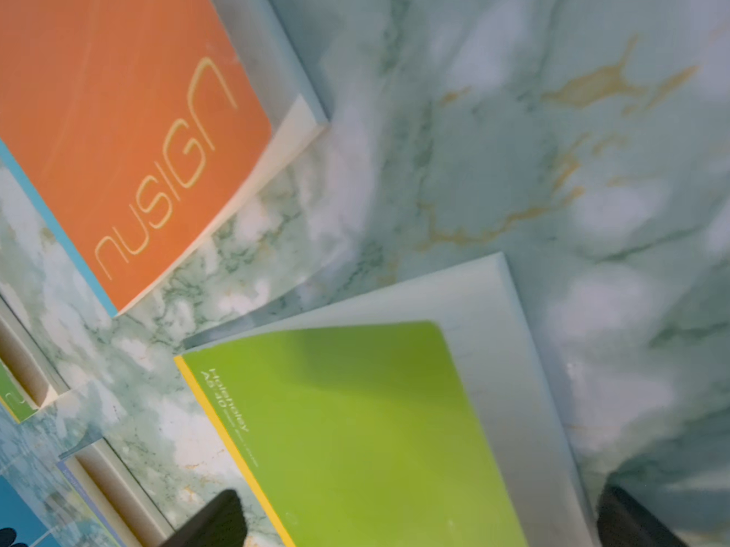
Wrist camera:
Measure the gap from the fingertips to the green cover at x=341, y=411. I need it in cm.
3.9 centimeters
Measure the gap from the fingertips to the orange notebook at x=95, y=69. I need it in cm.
14.6 centimeters
